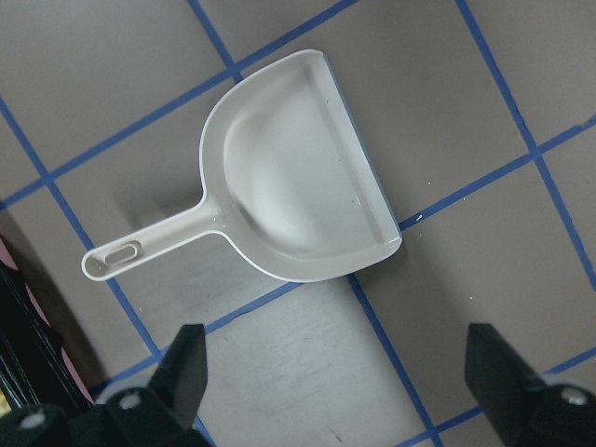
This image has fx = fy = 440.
The camera is separated from the spot at x=376, y=92 by 46 cm.
As far as I can tell, the spot at x=32, y=49 is 46 cm from the camera.
The distance between the lens and the spot at x=516, y=173 is 47 cm.
